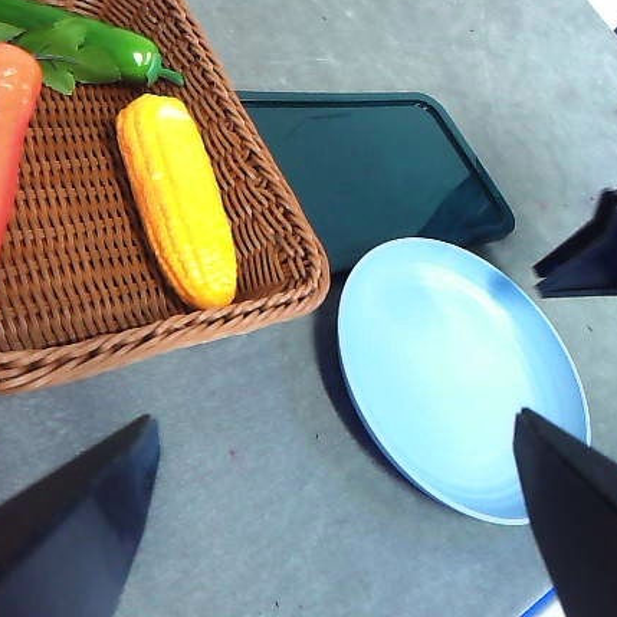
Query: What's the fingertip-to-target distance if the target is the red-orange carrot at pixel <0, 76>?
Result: About 30.1 cm
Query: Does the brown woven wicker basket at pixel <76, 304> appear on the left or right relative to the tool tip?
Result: Left
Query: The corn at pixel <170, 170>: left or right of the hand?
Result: Left
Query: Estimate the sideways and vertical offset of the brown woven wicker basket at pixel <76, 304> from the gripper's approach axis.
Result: Left by 13.4 cm; down by 6.0 cm
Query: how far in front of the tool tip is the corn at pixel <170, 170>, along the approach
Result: About 24.2 cm
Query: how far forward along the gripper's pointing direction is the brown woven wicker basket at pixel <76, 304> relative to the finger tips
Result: About 20.0 cm
